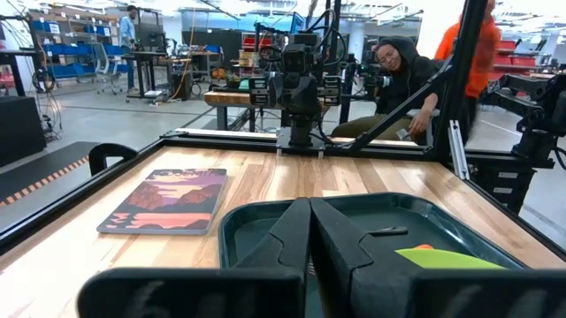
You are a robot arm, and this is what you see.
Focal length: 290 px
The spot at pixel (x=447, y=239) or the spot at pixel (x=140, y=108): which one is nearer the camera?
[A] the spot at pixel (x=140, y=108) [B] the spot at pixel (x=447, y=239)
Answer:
[B]
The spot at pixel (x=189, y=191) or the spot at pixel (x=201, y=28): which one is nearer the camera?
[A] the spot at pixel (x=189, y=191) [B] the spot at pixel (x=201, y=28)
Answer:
[A]
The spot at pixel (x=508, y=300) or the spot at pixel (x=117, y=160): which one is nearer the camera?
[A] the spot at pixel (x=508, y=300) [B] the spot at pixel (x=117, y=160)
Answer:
[A]
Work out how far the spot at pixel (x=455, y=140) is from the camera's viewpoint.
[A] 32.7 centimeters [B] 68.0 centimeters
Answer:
[B]
